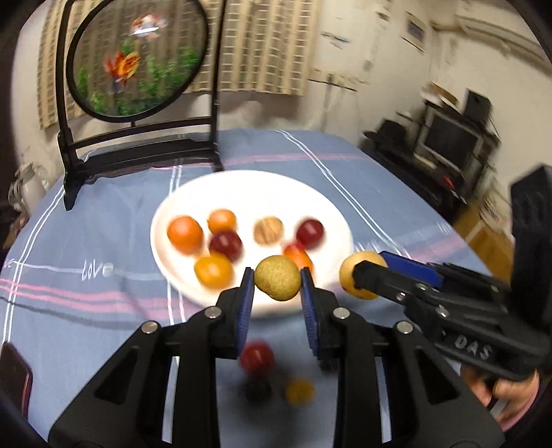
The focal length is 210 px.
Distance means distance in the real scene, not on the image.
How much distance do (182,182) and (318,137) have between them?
437 mm

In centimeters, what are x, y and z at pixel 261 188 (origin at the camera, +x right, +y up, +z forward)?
(-2.4, 5.0, 35.1)

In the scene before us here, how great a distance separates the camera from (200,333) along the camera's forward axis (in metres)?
0.064

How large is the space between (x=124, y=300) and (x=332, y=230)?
277 mm

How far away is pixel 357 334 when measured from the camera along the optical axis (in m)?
0.065

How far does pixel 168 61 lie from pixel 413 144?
159.3 centimetres

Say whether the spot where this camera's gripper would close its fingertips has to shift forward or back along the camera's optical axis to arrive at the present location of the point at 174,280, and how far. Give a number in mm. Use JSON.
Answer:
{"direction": "forward", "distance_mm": 48}

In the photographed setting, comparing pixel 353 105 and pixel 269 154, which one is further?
pixel 353 105

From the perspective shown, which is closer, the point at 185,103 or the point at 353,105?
the point at 185,103

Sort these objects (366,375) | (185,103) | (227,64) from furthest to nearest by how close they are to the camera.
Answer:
(185,103) > (227,64) > (366,375)

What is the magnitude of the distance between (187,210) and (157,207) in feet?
0.209

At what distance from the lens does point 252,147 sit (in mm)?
502

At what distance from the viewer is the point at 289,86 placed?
86.7cm

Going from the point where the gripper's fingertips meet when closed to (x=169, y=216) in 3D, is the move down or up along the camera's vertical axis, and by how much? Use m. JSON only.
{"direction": "up", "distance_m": 0.037}

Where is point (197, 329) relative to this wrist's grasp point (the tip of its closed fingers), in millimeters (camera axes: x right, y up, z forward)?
(-28, -6, -64)

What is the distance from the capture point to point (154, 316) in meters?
0.174

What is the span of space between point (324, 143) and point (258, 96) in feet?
1.966

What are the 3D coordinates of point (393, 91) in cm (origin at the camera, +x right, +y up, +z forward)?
(81.1, 88.0, 110.8)

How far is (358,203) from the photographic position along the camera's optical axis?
1.216 ft

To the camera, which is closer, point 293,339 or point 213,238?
point 293,339

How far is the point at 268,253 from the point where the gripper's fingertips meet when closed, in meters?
0.131

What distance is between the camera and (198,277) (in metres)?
0.190

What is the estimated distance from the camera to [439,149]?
1.061 metres

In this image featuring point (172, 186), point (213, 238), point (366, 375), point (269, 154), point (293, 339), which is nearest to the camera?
point (366, 375)

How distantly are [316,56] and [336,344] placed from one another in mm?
1248

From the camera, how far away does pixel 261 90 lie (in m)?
0.802

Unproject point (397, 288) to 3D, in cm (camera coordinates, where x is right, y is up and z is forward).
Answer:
(6.9, -4.0, 10.1)
